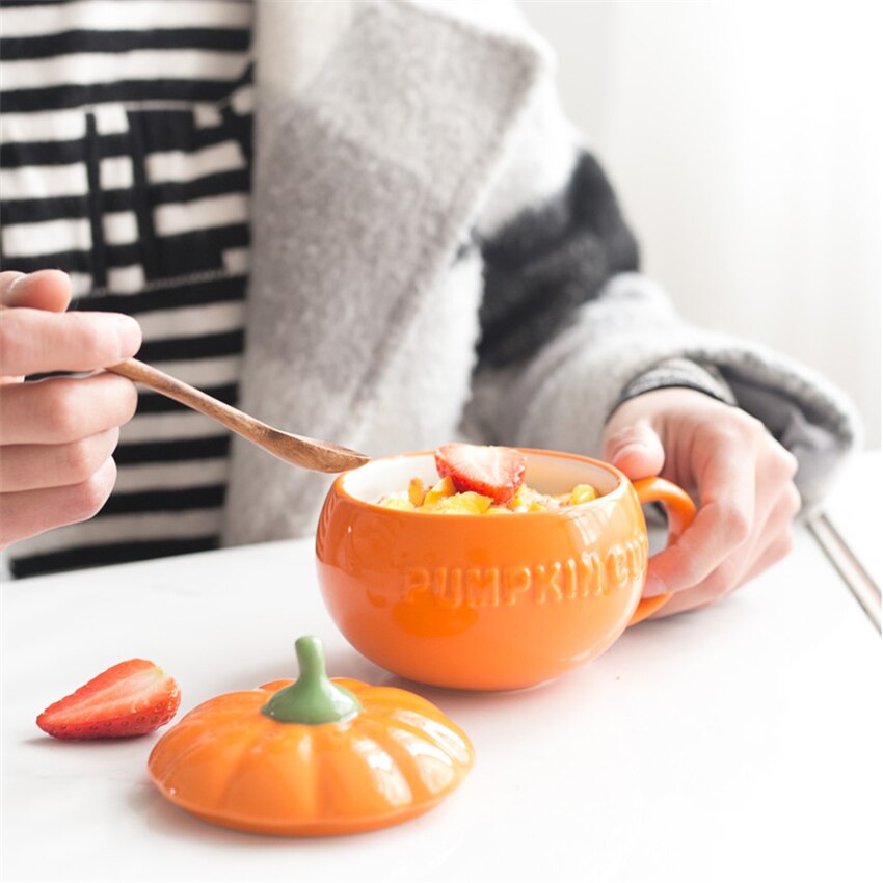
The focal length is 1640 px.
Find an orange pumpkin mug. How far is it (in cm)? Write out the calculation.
Position in the image: (490, 573)
Opposite edges: (322, 586), (674, 539)
Apparent size = √((674 − 322)² + (586 − 539)²) = 355 px
True size ≈ 13.0 cm
Distance from the camera = focal length × true size / apparent size = 1640 × 13.0 / 355 = 60.1 cm
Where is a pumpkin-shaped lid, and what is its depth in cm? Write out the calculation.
Position in the image: (310, 755)
Opposite edges: (148, 761), (472, 749)
Apparent size = √((472 − 148)² + (761 − 749)²) = 324 px
True size ≈ 10.6 cm
Distance from the camera = focal length × true size / apparent size = 1640 × 10.6 / 324 = 53.7 cm
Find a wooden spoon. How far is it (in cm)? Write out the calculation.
Position in the image: (244, 423)
Opposite edges: (113, 365), (350, 469)
Apparent size = √((350 − 113)² + (469 − 365)²) = 259 px
True size ≈ 9.9 cm
Distance from the camera = focal length × true size / apparent size = 1640 × 9.9 / 259 = 62.7 cm
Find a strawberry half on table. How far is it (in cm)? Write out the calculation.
Position in the image: (115, 703)
Opposite edges: (37, 725), (177, 686)
Apparent size = √((177 − 37)² + (725 − 686)²) = 145 px
True size ≈ 5.3 cm
Distance from the camera = focal length × true size / apparent size = 1640 × 5.3 / 145 = 59.9 cm
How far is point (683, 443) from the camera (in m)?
0.760
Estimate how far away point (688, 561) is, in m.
0.680
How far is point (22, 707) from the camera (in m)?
0.630
